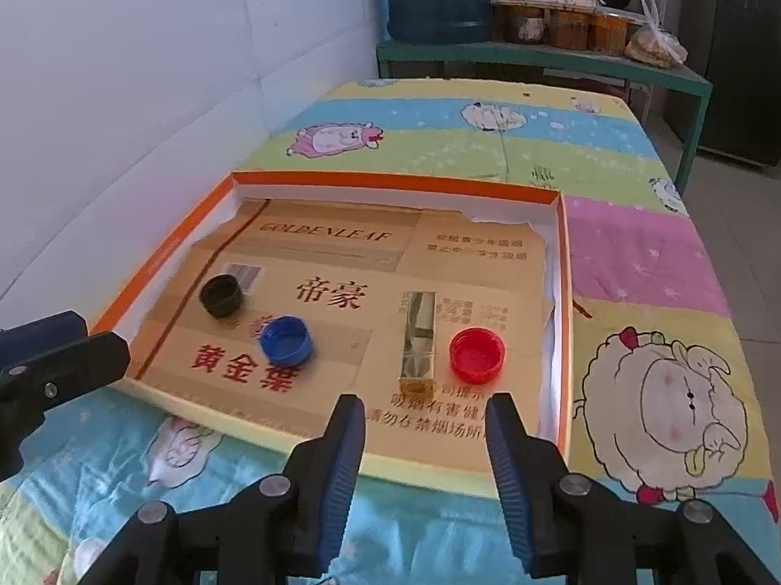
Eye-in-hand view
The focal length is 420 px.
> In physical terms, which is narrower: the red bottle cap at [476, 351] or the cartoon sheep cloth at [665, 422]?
The red bottle cap.
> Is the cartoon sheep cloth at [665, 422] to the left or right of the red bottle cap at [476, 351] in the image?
Right.
